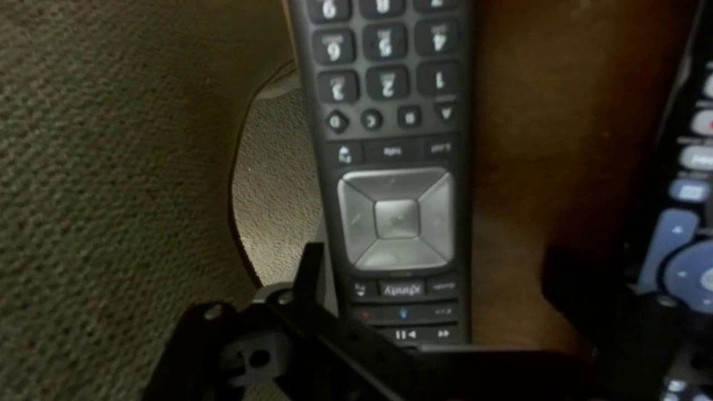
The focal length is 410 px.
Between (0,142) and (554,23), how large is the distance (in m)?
0.156

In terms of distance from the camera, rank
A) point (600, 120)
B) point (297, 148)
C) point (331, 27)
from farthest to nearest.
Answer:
point (297, 148) > point (600, 120) > point (331, 27)

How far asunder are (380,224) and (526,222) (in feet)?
0.192

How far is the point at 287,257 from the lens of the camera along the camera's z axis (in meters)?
0.886

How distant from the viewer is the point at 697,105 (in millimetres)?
108

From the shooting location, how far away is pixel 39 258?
10.2cm

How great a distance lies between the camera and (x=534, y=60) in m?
0.126

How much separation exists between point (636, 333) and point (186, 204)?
0.485 feet

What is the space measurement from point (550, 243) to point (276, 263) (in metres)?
0.792

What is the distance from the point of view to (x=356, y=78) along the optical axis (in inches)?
4.39

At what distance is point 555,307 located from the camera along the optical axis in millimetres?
152

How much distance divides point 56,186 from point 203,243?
0.183 ft

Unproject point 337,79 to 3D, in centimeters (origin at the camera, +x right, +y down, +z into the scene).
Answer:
(-0.6, -3.4, 11.2)

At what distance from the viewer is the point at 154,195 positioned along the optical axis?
14.2cm

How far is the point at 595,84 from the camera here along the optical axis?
0.128 meters

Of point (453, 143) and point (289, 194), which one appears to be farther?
point (289, 194)

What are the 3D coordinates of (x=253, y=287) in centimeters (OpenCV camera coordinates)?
(-5.0, 4.0, 19.2)

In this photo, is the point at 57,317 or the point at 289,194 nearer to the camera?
the point at 57,317

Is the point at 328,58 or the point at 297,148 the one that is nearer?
the point at 328,58

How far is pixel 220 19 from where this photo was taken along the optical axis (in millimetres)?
244

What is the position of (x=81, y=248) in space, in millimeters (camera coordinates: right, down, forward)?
(-76, 13, 112)

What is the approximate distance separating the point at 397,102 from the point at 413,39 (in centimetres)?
1.6

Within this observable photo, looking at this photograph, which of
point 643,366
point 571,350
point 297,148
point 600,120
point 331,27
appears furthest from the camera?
point 297,148
